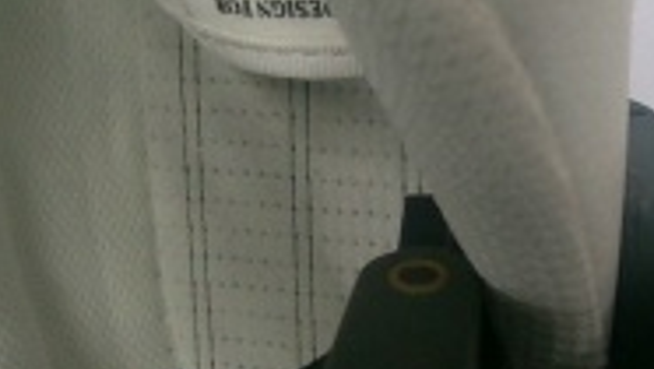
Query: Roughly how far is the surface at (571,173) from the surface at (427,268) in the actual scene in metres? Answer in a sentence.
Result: From the surface at (571,173) to the surface at (427,268) it is 0.018 metres.
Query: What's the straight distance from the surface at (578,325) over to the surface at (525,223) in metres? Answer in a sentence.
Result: In the real scene, the surface at (578,325) and the surface at (525,223) are separated by 0.013 metres, point to point.
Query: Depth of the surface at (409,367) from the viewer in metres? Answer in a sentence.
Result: From the lens, the surface at (409,367) is about 0.064 metres away.
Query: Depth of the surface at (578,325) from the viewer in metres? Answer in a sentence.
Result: Judging by eye, the surface at (578,325) is 0.075 metres from the camera.
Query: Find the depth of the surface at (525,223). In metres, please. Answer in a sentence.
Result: From the viewpoint of this photo, the surface at (525,223) is 0.070 metres away.
